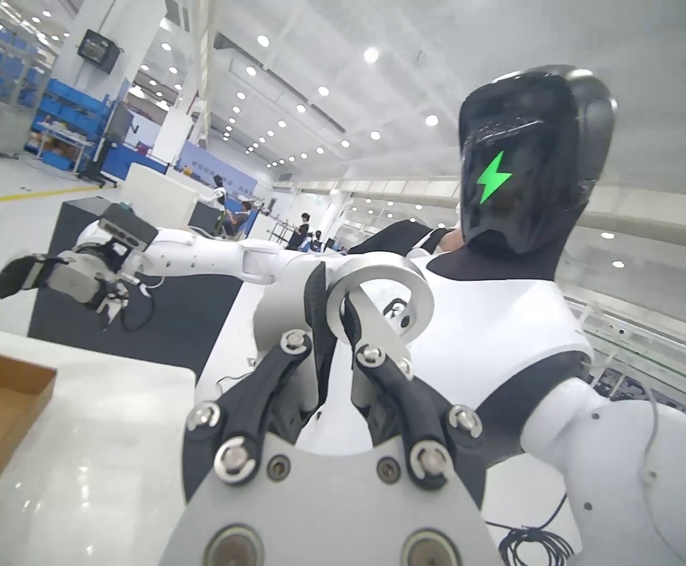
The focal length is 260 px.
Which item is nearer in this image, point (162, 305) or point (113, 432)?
point (113, 432)

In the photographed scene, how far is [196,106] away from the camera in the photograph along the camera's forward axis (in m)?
6.257

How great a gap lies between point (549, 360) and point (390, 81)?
6319 millimetres

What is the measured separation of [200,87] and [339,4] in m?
4.002

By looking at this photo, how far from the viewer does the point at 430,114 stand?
5.325m

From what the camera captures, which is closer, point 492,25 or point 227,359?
point 227,359

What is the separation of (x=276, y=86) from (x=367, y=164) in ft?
10.126

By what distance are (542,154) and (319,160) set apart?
8.426 m

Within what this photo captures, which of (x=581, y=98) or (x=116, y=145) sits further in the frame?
(x=116, y=145)

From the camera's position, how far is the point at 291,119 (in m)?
7.073

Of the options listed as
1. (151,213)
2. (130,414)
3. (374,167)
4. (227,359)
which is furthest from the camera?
(374,167)

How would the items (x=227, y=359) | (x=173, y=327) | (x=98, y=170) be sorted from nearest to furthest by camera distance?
(x=173, y=327) < (x=227, y=359) < (x=98, y=170)

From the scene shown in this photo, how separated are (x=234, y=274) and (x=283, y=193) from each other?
23.751 feet

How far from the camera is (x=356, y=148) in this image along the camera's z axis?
755.4 centimetres

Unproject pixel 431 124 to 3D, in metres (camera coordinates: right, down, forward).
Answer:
(1.905, -3.401, 5.552)

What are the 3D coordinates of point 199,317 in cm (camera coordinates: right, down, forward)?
(-71.2, 16.9, 124.2)

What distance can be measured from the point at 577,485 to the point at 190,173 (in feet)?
25.204

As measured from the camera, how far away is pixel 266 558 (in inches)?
1.71

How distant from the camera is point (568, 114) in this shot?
26.3cm

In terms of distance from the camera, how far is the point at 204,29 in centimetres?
506.2

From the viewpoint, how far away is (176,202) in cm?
110.6

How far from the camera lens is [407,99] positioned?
5262mm

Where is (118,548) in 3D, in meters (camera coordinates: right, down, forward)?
(-0.306, 0.363, 0.292)
